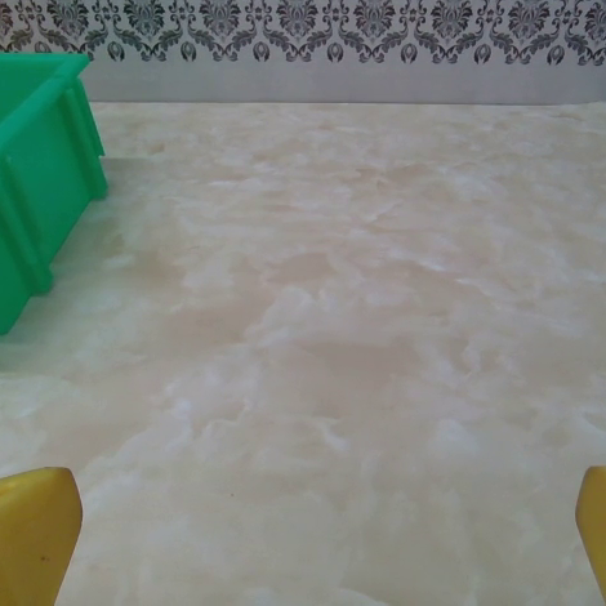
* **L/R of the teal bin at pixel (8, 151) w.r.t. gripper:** left
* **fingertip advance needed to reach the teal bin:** 16.5 centimeters
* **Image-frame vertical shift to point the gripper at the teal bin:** up
